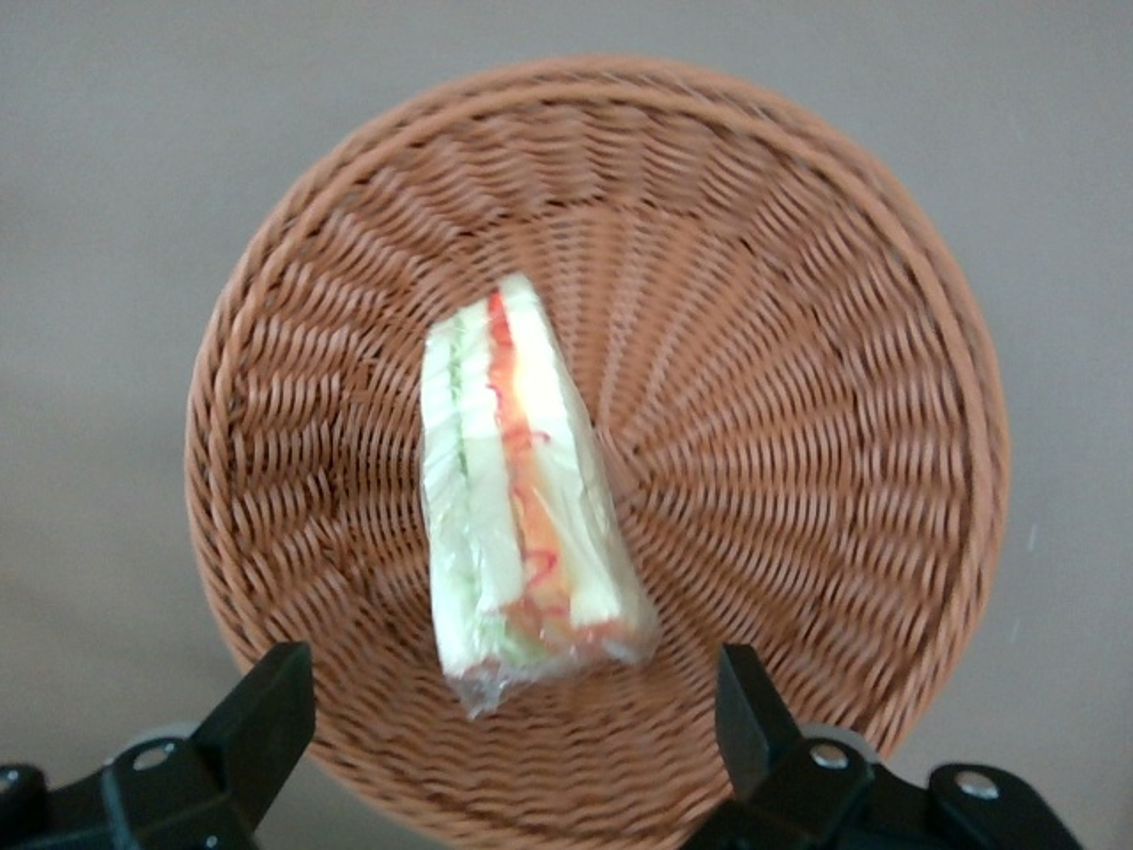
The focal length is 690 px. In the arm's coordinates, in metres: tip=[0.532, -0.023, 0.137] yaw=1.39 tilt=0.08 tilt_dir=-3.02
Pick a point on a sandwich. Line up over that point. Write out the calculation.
Sandwich: at (521, 507)
Spot straight below the gripper: (524, 637)
Gap right in the image ≈ -0.001 m
Gap up in the image ≈ 0.030 m
Image right, in the arm's axes = (cos(yaw), sin(yaw)) = (cos(1.39), sin(1.39)) = (0.180, 0.984)
Image up, in the arm's axes = (-sin(yaw), cos(yaw)) = (-0.984, 0.180)
Move = gap right × image right + gap up × image up = -0.001 × (0.180, 0.984) + 0.030 × (-0.984, 0.180) = (-0.030, 0.004) m
Target = tip + move = (0.532, -0.023) + (-0.030, 0.004) = (0.502, -0.019) m
Length of the move = √((-0.030)² + 0.004²) = 0.030 m
Lined up before moving (within 0.02 m)? 0.030 ≥ 0.02, so no
